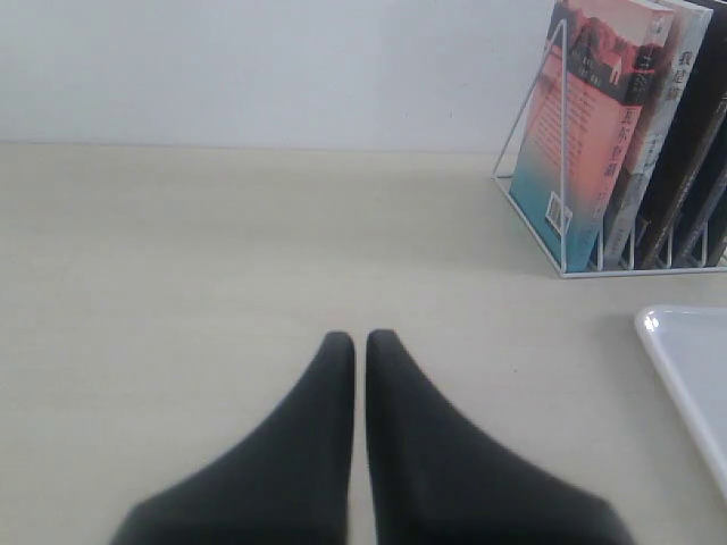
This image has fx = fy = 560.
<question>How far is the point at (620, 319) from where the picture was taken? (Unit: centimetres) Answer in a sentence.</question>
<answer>Seen from the camera, the point at (620, 319) lies at a depth of 44.1cm.</answer>
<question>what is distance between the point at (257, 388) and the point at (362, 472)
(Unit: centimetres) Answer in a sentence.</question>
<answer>distance from the point at (257, 388) to the point at (362, 472) is roughly 9.1cm</answer>
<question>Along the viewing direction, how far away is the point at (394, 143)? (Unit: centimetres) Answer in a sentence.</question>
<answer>The estimated depth of the point at (394, 143) from the camera is 68.4cm.</answer>
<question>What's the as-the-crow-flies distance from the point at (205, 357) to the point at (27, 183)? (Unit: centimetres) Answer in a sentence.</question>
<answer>The direct distance between the point at (205, 357) and the point at (27, 183) works out to 34.0cm.</answer>
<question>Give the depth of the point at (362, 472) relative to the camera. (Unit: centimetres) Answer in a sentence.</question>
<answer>From where the picture was taken, the point at (362, 472) is about 31.7cm away.</answer>
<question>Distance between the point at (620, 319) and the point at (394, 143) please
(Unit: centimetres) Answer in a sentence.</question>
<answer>The point at (394, 143) lies at a distance from the point at (620, 319) of about 34.5cm.</answer>
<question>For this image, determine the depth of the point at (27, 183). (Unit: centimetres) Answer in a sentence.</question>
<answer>The point at (27, 183) lies at roughly 58.7cm from the camera.</answer>
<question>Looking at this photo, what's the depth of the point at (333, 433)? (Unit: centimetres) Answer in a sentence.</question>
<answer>The distance between the lens and the point at (333, 433) is 7.7cm.</answer>
